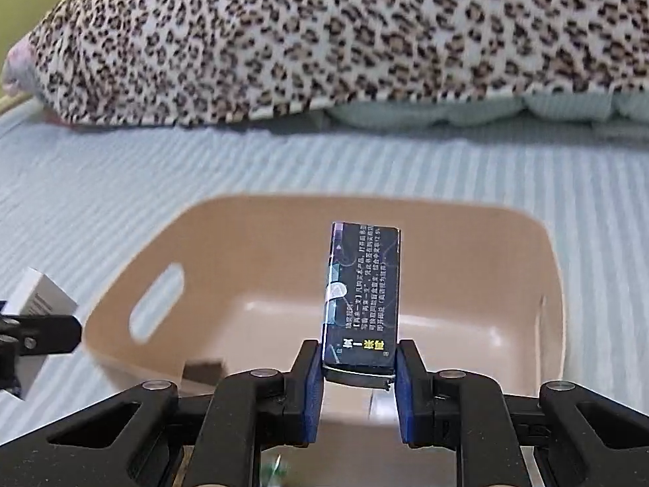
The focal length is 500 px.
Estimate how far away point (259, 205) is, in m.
0.419
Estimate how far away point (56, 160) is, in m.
0.787
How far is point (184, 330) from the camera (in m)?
0.409
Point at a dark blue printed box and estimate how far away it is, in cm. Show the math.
Position in the image: (363, 292)
Opposite edges: (324, 303), (398, 307)
Span in pixels = √((398 - 324)² + (307 - 303)²) = 74 px
Actual span ≈ 2.0 cm
Distance = focal length × actual span / span in pixels = 500 × 2.0 / 74 = 13.5 cm
